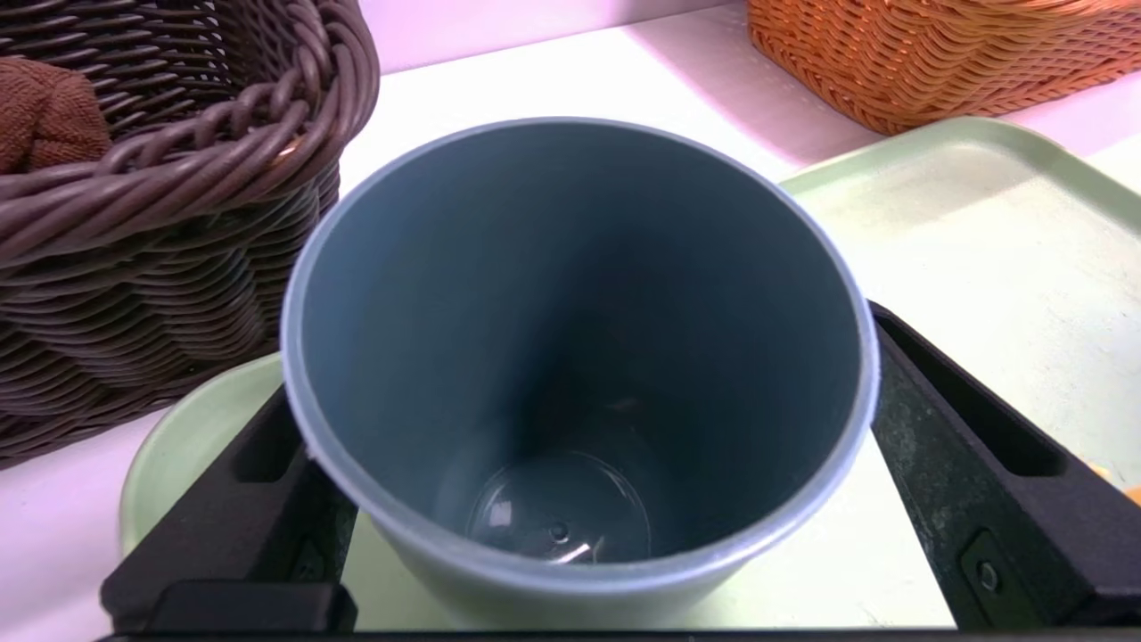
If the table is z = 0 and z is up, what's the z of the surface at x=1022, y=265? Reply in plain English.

Measured up from the table, the surface at x=1022, y=265 is at 0 millimetres.

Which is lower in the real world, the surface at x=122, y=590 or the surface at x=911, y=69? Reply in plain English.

Of the surface at x=122, y=590 and the surface at x=911, y=69, the surface at x=911, y=69 is lower.

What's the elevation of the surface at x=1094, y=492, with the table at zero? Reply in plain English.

Measured up from the table, the surface at x=1094, y=492 is at 92 millimetres.

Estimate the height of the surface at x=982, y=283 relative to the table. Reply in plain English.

Measured up from the table, the surface at x=982, y=283 is at 0 millimetres.

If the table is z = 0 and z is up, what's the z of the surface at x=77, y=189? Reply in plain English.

Relative to the table, the height of the surface at x=77, y=189 is 99 millimetres.

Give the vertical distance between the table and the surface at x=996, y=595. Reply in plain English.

The surface at x=996, y=595 is 81 millimetres above the table.

